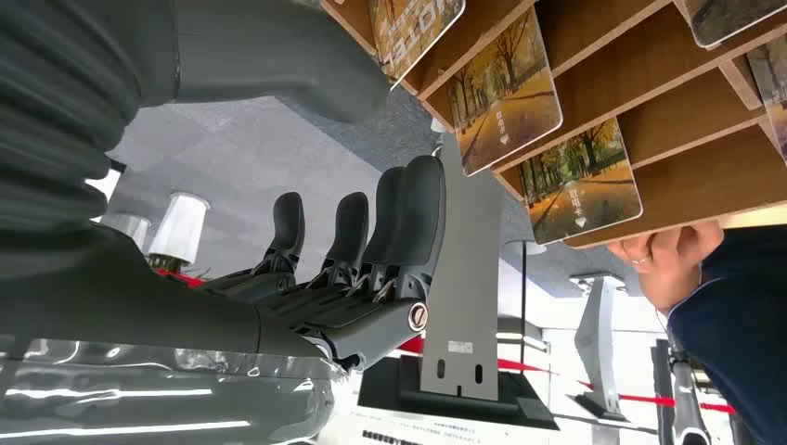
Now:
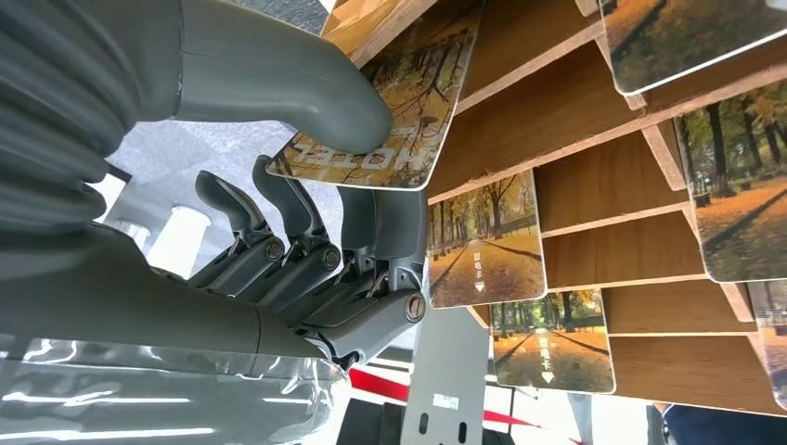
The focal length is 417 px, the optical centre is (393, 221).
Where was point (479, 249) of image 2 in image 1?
[500, 108]
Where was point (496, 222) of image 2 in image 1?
[512, 78]
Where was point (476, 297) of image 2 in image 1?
[502, 149]
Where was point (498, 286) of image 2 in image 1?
[521, 132]
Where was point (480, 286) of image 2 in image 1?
[505, 139]
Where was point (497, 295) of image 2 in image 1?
[521, 140]
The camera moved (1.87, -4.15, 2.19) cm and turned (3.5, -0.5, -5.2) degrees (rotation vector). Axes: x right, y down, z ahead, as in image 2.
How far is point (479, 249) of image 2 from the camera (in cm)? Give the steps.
Same point in image 1: (500, 108)
Lens distortion: small
With the camera's turn undone = (500, 108) rotated by (-3.5, 0.5, 5.2) degrees = (511, 145)
Parallax in y = 145 - 249 = -104 px
Pixels from centre = 145 - 221 = -76 px
Depth = (focal length * move down - pixels from centre * move ahead) / parallax = (417 * (-4.15) - (-76) * 2.19) / (-104) = (-1730.55 - (-166.44)) / (-104) = -1564.11 / (-104) = 15.0 cm
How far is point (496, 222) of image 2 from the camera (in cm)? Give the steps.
Same point in image 1: (512, 78)
Lens distortion: small
With the camera's turn undone = (512, 78) rotated by (-3.5, 0.5, 5.2) degrees = (525, 117)
Parallax in y = 117 - 222 = -105 px
Pixels from centre = 117 - 221 = -104 px
Depth = (focal length * move down - pixels from centre * move ahead) / parallax = (417 * (-4.15) - (-104) * 2.19) / (-105) = (-1730.55 - (-227.76)) / (-105) = -1502.79 / (-105) = 14.3 cm
